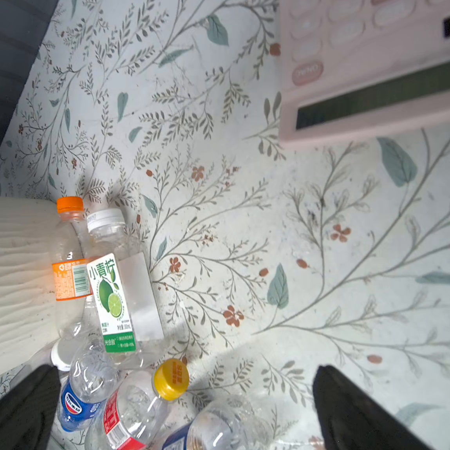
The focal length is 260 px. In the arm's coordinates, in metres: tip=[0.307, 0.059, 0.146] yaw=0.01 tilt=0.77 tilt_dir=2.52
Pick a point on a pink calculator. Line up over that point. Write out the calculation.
Pink calculator: at (389, 65)
Spot straight below the gripper: (293, 293)
Gap right in the image ≈ 0.055 m
Gap up in the image ≈ 0.128 m
Image right, in the arm's axes = (cos(yaw), sin(yaw)) = (cos(0.01), sin(0.01)) = (1.000, 0.010)
Image up, in the arm's axes = (-sin(yaw), cos(yaw)) = (-0.010, 1.000)
Move = gap right * image right + gap up * image up = 0.055 * (1.000, 0.010) + 0.128 * (-0.010, 1.000) = (0.054, 0.129) m
Target = tip + move = (0.307, 0.059) + (0.054, 0.129) = (0.361, 0.188) m
Length of the move = sqrt(0.054^2 + 0.129^2) = 0.140 m
Lined up to begin with (within 0.02 m)? 0.140 >= 0.02, so no
